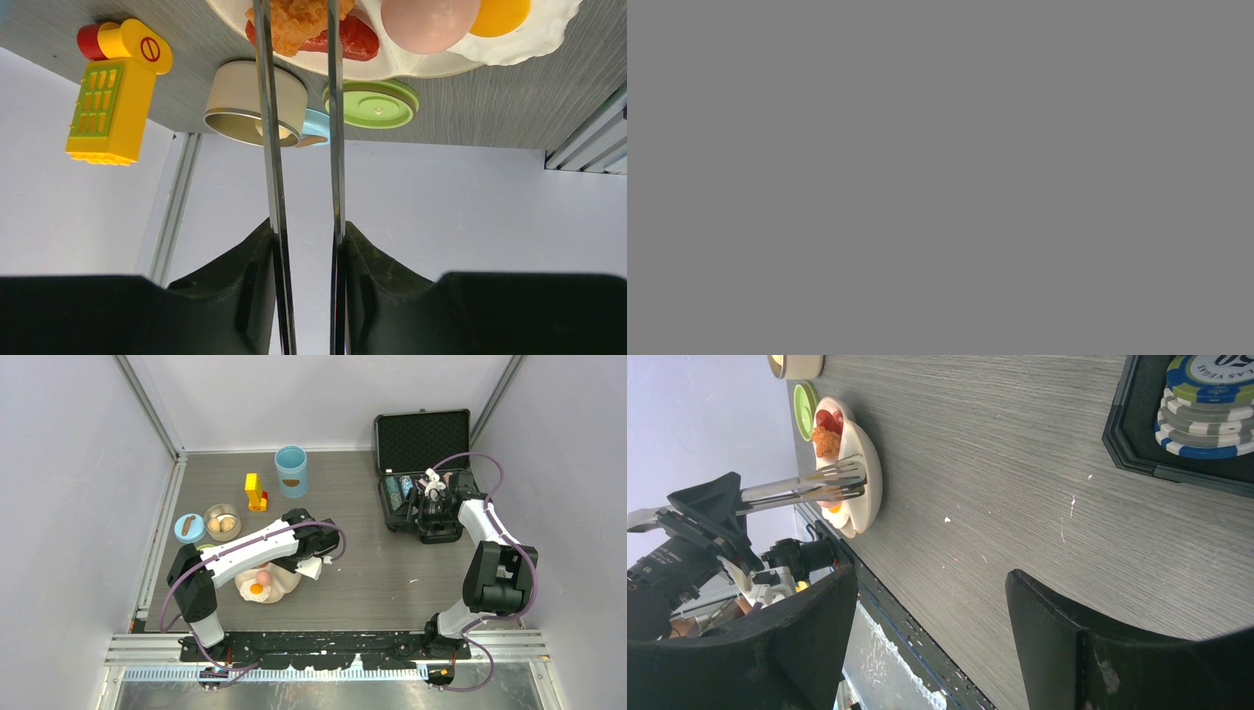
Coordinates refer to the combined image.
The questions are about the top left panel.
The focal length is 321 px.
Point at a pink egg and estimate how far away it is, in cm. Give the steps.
Location: (428, 21)
Edges: (383, 27), (470, 27)
Apparent size = 470 - 383 = 87 px
Physical size ~ 4.2 cm
Depth = focal length * physical size / apparent size = 321 * 4.2 / 87 = 15.5 cm
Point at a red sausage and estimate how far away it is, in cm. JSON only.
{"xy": [358, 43], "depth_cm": 22.2}
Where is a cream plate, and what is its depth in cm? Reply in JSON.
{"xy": [414, 71], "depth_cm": 24.8}
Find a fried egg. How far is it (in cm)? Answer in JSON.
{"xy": [510, 18], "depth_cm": 17.3}
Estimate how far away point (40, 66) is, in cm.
47.1
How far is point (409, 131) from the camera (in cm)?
46.6
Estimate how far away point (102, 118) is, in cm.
29.9
